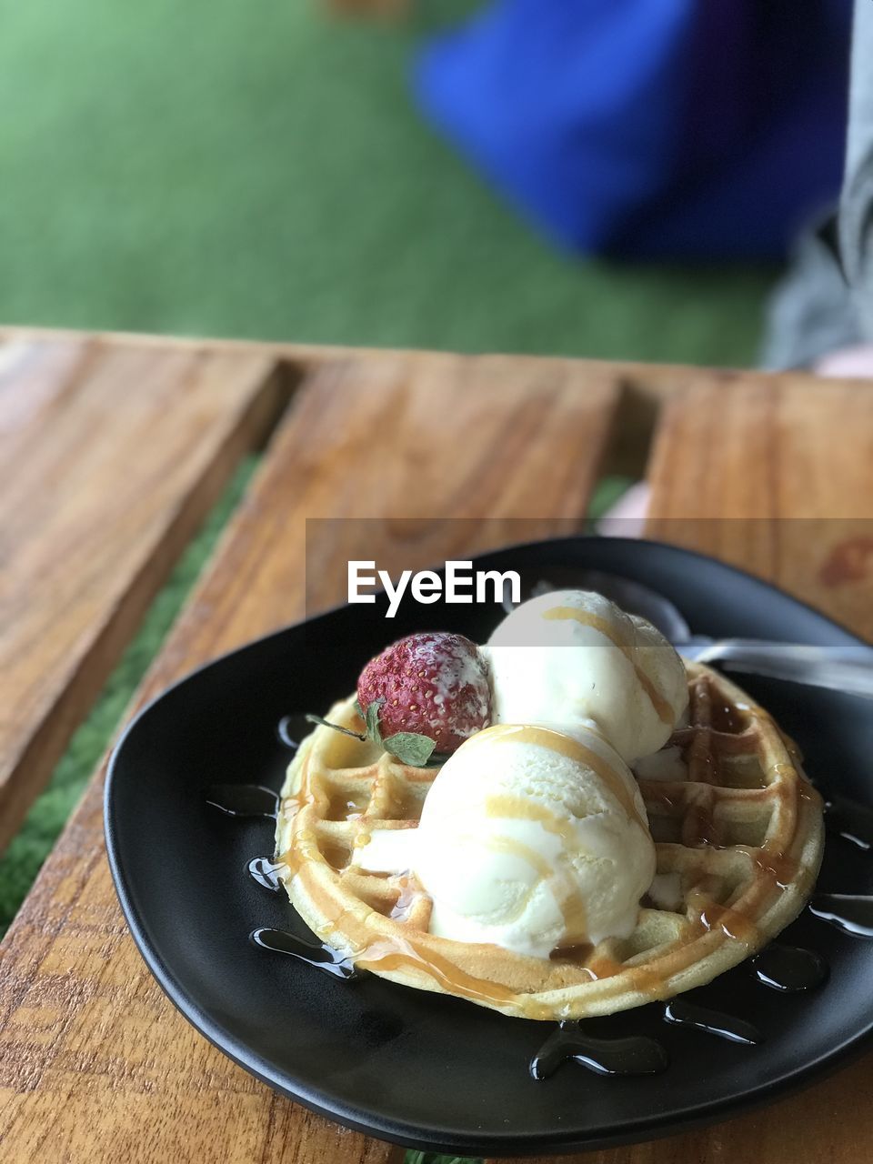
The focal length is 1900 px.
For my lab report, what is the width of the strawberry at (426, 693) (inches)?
1.4 in wide.
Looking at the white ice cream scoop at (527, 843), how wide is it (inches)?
Around 2.8 in, I'd say.
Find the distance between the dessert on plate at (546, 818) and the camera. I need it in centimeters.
It's roughly 46.3 cm from the lens.
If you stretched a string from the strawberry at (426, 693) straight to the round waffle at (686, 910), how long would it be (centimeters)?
Estimated: 8.8 cm.
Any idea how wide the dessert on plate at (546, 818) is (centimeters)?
Looks like 14.0 cm.
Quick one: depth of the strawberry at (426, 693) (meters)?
It's about 0.504 m away.
